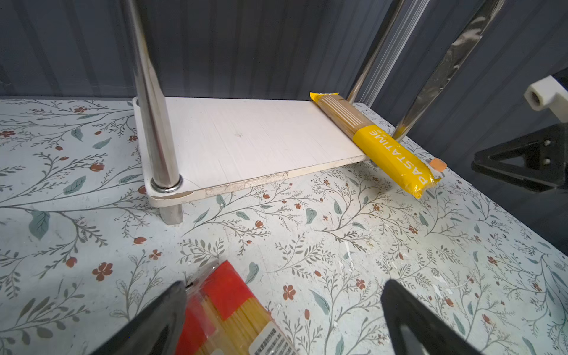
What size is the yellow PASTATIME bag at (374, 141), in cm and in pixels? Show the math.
Actual size ≈ 28.3 cm
Endpoints: (319, 93), (427, 187)
Size in the image = √((427 − 319)² + (187 − 93)²) = 143 px
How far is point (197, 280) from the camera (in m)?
0.218
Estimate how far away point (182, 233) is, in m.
0.251
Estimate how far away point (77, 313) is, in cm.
17.7
